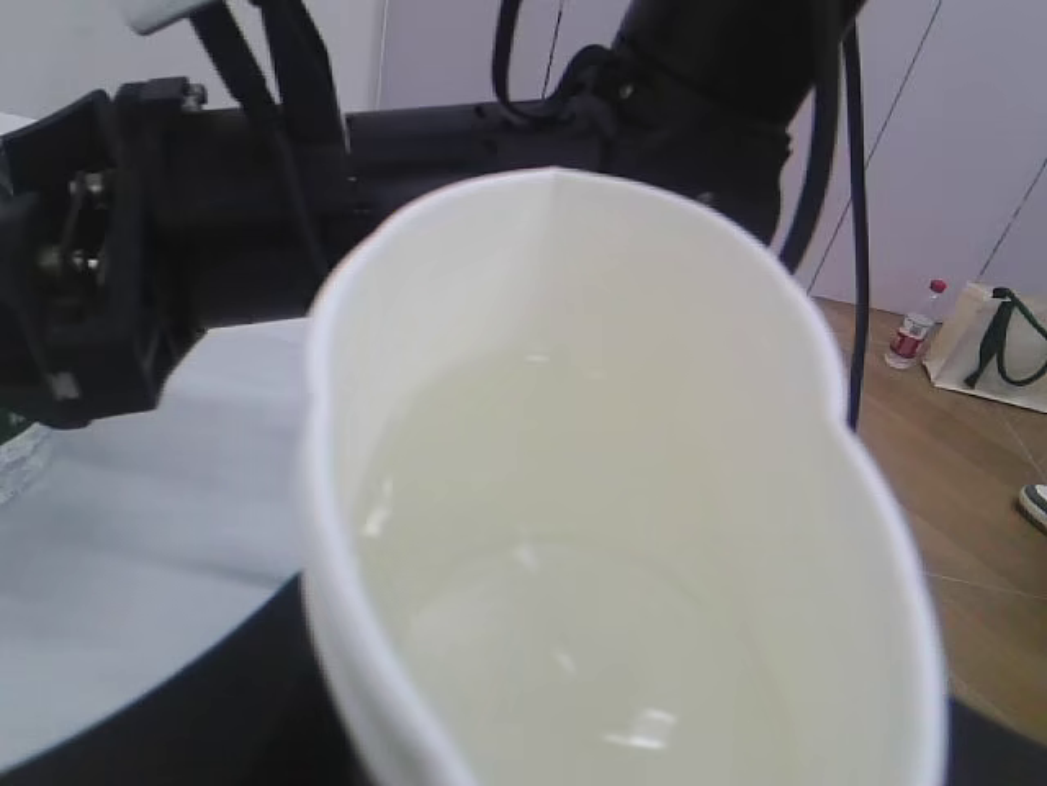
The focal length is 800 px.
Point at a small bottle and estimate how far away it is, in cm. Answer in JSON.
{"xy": [907, 344], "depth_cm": 202.2}
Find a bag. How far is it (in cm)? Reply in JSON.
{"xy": [987, 352], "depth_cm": 196.0}
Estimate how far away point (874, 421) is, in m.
1.814
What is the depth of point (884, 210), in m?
2.063
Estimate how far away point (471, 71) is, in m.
1.860
